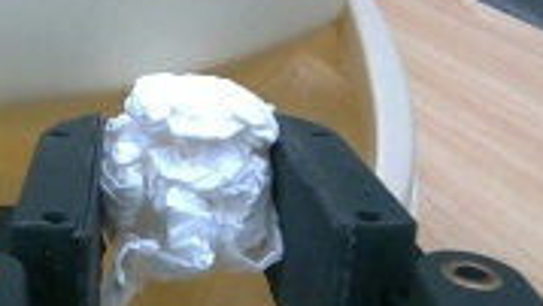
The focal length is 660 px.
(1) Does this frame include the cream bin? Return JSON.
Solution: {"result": true}
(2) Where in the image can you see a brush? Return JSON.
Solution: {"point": null}
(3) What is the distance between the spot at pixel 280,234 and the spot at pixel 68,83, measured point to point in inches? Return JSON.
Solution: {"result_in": 1.9}
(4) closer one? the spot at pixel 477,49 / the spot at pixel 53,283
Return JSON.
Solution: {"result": "spot at pixel 53,283"}
